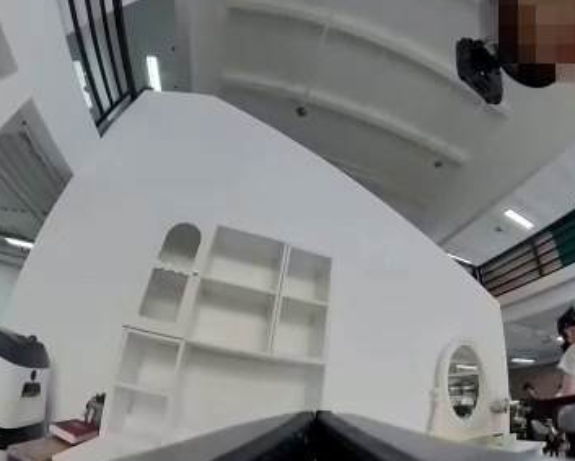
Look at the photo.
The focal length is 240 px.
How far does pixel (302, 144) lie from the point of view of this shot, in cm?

Pixel (302, 144) is at a depth of 576.5 cm.

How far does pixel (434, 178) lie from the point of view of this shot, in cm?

Pixel (434, 178) is at a depth of 557.0 cm.

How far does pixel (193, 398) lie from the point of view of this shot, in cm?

Pixel (193, 398) is at a depth of 107.1 cm.

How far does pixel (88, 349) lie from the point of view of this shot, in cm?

Pixel (88, 349) is at a depth of 110.8 cm.

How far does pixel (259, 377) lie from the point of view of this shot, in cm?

Pixel (259, 377) is at a depth of 120.4 cm.

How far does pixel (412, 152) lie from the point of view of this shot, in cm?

Pixel (412, 152) is at a depth of 533.3 cm.

